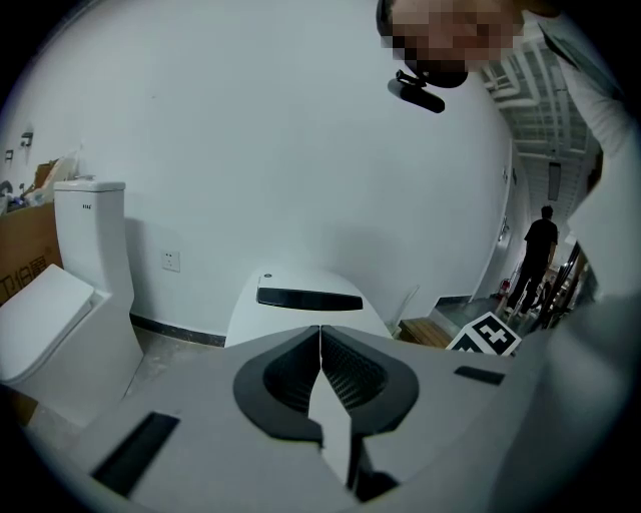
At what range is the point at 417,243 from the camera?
0.70m

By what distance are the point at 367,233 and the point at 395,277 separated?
0.31 metres

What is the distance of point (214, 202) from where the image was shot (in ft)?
1.38

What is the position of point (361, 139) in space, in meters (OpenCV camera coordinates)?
(0.149, -0.423, 0.467)

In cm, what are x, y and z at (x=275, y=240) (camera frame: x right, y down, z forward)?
(-15.7, -5.0, 52.1)

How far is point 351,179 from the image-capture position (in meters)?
0.51

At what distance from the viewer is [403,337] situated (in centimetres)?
88.2

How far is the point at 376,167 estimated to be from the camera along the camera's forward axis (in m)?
0.52

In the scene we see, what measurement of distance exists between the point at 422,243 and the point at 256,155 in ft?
2.76

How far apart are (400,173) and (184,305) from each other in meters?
1.07

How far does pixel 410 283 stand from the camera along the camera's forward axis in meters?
0.80

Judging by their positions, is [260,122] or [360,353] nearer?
[360,353]

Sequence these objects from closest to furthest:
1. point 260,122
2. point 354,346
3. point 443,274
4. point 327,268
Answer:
1. point 354,346
2. point 260,122
3. point 327,268
4. point 443,274

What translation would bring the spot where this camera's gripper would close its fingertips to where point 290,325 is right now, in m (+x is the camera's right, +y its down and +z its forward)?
(-0.071, 0.098, 0.196)

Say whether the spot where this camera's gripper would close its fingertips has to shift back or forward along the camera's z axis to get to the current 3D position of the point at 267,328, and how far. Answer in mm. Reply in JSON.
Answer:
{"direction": "forward", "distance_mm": 171}

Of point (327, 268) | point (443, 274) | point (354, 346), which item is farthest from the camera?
point (443, 274)

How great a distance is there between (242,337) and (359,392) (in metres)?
0.26

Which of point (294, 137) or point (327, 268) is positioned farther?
point (327, 268)

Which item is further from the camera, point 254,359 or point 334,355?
point 334,355

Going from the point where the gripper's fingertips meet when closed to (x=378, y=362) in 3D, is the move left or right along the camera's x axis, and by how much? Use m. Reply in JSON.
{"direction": "right", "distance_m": 0.019}

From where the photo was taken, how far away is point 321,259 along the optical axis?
591mm

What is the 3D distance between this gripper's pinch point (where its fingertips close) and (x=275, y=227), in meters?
0.45

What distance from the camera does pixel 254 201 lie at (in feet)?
1.50

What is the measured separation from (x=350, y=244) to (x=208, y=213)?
1.736ft

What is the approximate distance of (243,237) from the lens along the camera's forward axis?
48.7 centimetres

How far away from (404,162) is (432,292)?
868 mm

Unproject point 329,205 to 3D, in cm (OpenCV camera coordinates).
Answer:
(3.1, -17.6, 52.7)
